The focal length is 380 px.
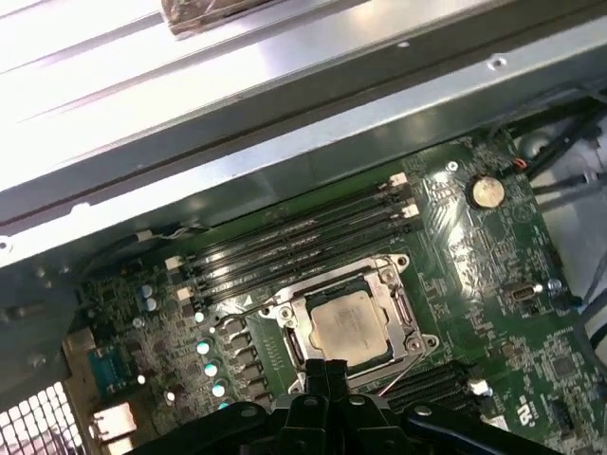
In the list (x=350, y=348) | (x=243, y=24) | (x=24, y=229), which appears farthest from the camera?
(x=243, y=24)

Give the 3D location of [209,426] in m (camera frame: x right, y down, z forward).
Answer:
(-0.025, 0.054, 0.103)

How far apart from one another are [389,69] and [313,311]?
6.60 inches

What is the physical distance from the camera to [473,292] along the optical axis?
9.54 inches

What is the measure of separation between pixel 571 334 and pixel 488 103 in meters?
0.163

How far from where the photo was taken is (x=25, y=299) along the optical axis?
6.67 inches

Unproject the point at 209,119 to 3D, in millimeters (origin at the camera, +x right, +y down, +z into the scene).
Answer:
(-24, -29, 97)

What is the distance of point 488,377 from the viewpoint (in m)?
0.241

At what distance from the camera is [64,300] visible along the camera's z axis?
19.5 cm

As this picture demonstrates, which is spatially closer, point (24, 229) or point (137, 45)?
point (24, 229)

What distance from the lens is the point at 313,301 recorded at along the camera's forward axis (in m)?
0.240

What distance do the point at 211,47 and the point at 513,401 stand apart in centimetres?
32.1

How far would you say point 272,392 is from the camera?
0.243 metres

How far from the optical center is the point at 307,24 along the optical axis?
0.902 feet

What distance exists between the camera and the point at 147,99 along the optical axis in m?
0.276

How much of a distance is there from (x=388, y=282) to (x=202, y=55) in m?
0.210

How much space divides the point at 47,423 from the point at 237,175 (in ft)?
0.613

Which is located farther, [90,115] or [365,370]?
[90,115]

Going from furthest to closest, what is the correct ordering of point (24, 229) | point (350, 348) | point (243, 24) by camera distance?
point (243, 24)
point (350, 348)
point (24, 229)

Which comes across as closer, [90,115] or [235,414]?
[235,414]

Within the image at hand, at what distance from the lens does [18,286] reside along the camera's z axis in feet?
0.548

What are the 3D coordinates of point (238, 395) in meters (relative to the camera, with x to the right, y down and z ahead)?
(-0.041, 0.107, 0.244)

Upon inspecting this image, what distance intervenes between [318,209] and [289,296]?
0.059 m
